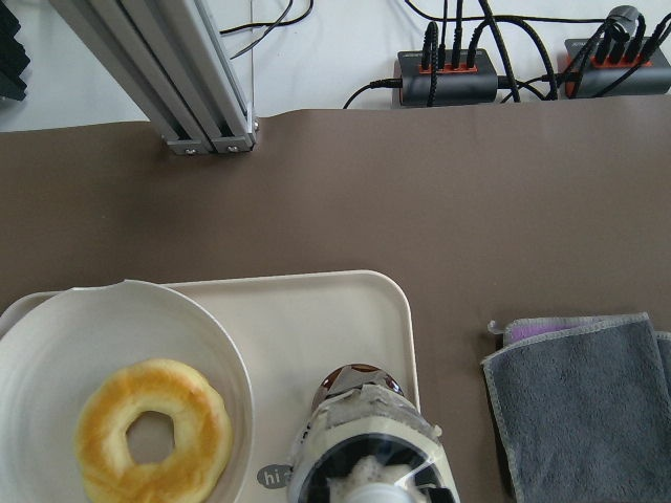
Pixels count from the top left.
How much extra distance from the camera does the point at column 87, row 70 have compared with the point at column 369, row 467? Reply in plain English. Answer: The point at column 87, row 70 is more remote from the camera than the point at column 369, row 467 by 0.368 m.
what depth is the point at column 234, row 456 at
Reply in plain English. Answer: The point at column 234, row 456 is at a depth of 0.331 m.
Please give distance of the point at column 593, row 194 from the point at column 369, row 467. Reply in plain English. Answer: The point at column 369, row 467 lies at a distance from the point at column 593, row 194 of about 0.315 m.
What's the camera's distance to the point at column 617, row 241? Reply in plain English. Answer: The camera sees the point at column 617, row 241 at a depth of 0.372 m.
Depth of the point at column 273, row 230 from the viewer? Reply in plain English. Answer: The point at column 273, row 230 has a depth from the camera of 0.378 m.
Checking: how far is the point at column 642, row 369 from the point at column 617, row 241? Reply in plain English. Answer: A string stretched from the point at column 642, row 369 to the point at column 617, row 241 would measure 0.096 m.
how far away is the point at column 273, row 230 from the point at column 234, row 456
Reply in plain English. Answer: A straight line from the point at column 234, row 456 to the point at column 273, row 230 would be 0.165 m long.
